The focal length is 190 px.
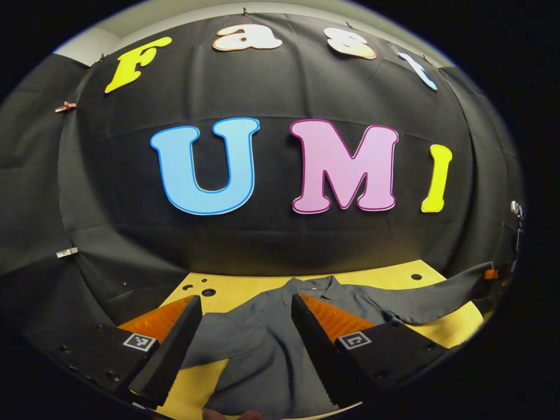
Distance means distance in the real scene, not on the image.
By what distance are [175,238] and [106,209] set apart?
321mm

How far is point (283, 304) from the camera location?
515 millimetres

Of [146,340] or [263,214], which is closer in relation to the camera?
[146,340]

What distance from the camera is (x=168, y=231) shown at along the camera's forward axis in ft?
1.807

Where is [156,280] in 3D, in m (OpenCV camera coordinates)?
(-0.507, 0.341, 0.605)

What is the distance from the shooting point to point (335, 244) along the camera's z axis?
611 mm

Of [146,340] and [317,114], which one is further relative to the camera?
[317,114]

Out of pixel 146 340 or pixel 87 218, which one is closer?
pixel 146 340

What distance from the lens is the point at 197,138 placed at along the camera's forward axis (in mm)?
449

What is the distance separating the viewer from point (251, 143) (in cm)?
47.5

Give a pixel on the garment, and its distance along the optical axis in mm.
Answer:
[269,350], 319 mm

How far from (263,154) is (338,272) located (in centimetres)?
54.5

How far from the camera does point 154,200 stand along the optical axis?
1.640 ft

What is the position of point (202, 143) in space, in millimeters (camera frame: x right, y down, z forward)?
(-207, -215, 458)

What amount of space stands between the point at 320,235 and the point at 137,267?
2.360 ft

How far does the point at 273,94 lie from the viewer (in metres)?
0.434

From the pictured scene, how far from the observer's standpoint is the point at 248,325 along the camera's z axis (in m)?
0.408

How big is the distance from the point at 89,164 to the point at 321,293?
0.994m
